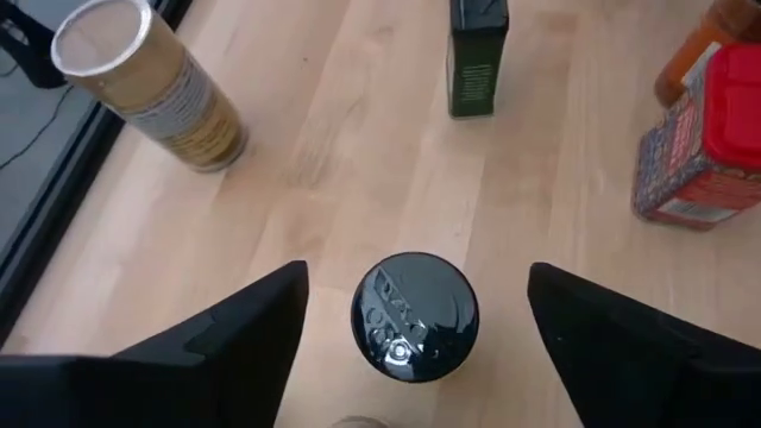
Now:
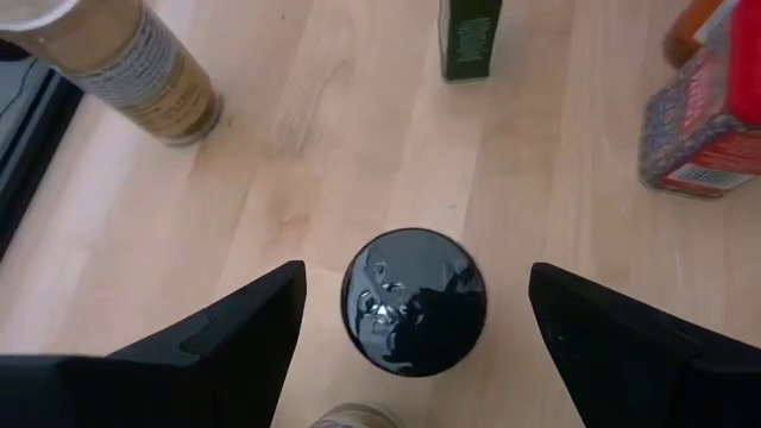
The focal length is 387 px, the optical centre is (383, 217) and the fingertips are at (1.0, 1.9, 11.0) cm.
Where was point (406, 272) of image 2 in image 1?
[410, 292]
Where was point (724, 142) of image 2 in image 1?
[704, 179]
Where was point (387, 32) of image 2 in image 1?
[399, 73]
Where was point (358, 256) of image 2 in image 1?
[367, 276]
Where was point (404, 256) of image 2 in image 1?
[410, 278]
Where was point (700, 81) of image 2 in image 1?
[684, 123]
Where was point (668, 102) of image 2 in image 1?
[658, 140]
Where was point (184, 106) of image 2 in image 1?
[215, 138]
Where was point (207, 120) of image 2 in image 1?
[233, 150]
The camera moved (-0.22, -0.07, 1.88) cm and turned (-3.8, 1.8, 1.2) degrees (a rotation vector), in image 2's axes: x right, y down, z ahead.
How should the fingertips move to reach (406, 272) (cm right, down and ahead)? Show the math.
Match in image 1: (410, 292)
Lens distortion: small, but the point shifts too little to triangulate reliably
Depth by eye: about 11.1 cm
Right of the camera = (x - centre x) * depth / focal length = (406 - 383) * 11.1 / 387 = 0.7 cm
Down from the camera = (y - centre y) * depth / focal length = (272 - 217) * 11.1 / 387 = 1.6 cm
Offset = (right, down, depth) - fingertips = (0.7, 1.6, 11.1) - (1.0, 1.9, 11.0) = (-0.3, -0.3, 0.1) cm
Is that point where the fingertips would close? yes
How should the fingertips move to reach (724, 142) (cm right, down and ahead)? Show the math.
Match in image 1: (704, 179)
Lens distortion: small
Corrected for the turn = (704, 179) rotated by (3.8, -1.8, -1.2) degrees = (686, 148)
Disparity in x = 686 - 724 = -38 px
Pixels from centre = 686 - 383 = 303 px
Depth = (focal length * move right - pixels from centre * move ahead) / disparity = (387 * (-0.22) - 303 * 1.88) / (-38) = (-85.14 - 569.64) / (-38) = -654.78 / (-38) = 17.2 cm
Right of the camera: about 15.4 cm
Down from the camera: about -3.4 cm
Offset = (right, down, depth) - fingertips = (15.4, -3.4, 17.2) - (1.0, 1.9, 11.0) = (14.4, -5.3, 6.2) cm
Is that point where the fingertips would close? no
